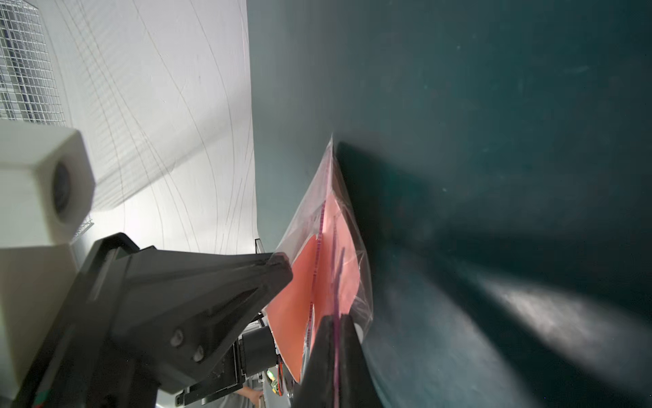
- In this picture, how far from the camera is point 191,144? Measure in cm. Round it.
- That's 56 centimeters.
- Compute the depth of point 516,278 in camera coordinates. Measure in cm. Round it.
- Looks like 7 centimeters.
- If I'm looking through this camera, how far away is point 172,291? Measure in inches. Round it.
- Estimated at 4 inches.
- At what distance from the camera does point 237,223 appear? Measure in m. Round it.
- I'd estimate 0.67 meters.
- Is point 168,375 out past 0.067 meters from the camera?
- Yes.
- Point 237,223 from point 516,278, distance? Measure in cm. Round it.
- It comes to 68 centimeters.
